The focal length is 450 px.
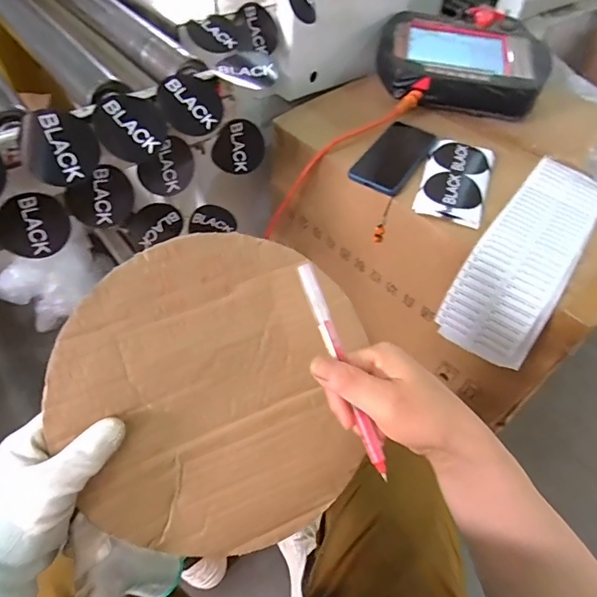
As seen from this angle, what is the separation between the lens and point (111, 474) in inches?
12.29

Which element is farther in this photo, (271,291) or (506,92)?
(506,92)

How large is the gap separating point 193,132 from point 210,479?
1.235ft

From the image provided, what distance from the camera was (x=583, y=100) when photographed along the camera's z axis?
0.85 metres

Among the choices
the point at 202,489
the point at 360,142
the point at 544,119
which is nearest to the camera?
the point at 202,489

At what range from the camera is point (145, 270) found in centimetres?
31.9

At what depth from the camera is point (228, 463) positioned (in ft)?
1.13

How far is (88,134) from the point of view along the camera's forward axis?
18.67 inches

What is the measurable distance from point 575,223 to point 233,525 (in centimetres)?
56.1

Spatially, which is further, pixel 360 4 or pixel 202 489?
pixel 360 4

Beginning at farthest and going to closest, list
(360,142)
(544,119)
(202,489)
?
(544,119)
(360,142)
(202,489)

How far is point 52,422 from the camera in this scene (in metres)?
0.30

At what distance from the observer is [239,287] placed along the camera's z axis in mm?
346

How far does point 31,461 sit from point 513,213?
0.61 m

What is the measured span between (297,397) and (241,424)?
48 mm

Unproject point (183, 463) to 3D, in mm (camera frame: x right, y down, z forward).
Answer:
(-85, 122, 333)

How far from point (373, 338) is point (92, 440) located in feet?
1.93

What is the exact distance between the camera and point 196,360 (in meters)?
0.33

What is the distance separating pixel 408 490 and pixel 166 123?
1.609ft

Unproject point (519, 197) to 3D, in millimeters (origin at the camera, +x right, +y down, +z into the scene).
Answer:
(312, -143, 633)

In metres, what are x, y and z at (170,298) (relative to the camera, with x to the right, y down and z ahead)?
(-0.093, 0.000, 0.327)

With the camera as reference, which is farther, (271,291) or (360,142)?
(360,142)

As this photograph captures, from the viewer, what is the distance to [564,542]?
0.32 meters
